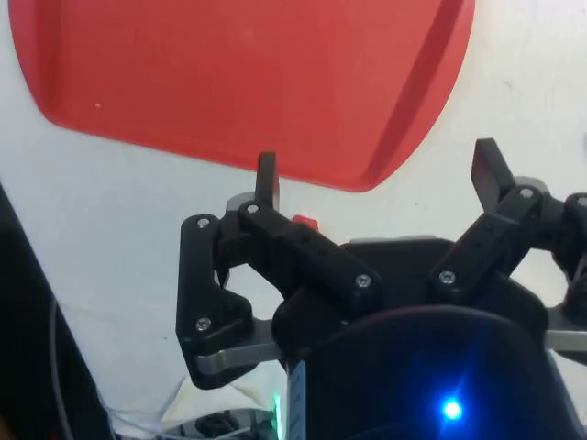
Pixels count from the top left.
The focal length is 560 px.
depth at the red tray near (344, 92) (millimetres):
549
